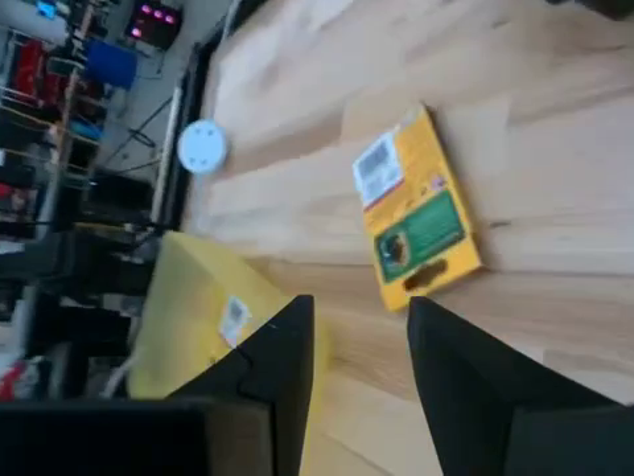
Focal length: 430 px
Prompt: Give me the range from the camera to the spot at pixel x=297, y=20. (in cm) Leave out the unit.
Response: 45.3

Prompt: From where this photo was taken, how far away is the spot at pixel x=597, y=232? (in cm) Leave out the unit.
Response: 18.1

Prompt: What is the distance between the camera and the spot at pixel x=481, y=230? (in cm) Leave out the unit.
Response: 22.8

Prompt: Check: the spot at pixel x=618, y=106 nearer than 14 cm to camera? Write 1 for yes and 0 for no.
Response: 0

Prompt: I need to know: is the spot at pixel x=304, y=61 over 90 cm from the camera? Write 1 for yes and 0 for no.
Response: 0

